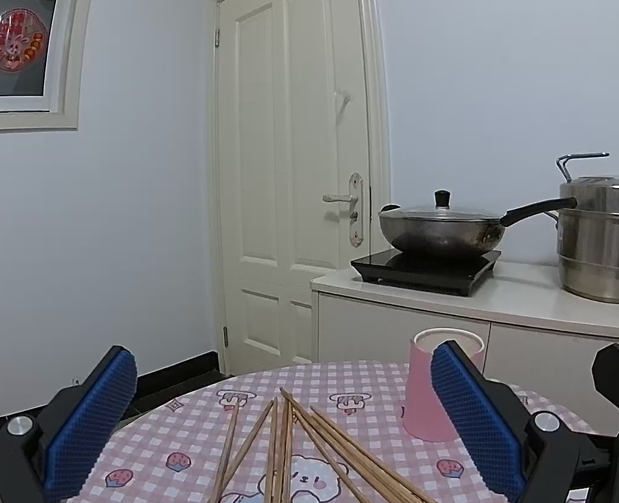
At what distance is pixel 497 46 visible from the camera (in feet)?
2.92

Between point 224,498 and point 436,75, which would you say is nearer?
point 224,498

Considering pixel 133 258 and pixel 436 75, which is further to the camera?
pixel 133 258

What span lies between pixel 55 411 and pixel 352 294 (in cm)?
69.9

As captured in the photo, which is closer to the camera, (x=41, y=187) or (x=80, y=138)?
(x=41, y=187)

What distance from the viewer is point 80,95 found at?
1.24 meters

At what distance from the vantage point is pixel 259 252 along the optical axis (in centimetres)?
162.2

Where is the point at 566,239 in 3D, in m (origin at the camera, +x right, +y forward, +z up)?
(0.538, 0.638, 0.021)

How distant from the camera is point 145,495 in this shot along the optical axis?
261 millimetres

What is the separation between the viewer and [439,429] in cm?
34.9

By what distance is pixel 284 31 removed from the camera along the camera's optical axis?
4.484ft

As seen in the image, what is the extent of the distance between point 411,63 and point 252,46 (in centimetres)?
78.6

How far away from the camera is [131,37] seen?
1.37 meters

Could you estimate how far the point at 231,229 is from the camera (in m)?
1.72

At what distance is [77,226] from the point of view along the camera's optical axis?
1.31 meters

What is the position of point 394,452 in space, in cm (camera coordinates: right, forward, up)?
(9.2, 34.1, -21.1)

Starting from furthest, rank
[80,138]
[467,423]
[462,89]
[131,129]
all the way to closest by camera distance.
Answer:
[131,129], [80,138], [462,89], [467,423]

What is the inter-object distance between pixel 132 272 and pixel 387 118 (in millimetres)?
1239

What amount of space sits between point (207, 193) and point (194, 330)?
70.1 cm

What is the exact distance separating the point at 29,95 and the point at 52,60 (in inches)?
7.63

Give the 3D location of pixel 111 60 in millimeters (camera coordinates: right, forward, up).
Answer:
(-868, 1318, 849)

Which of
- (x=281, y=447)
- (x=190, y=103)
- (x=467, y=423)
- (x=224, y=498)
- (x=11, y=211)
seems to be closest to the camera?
(x=467, y=423)

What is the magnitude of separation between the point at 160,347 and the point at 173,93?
1238 mm
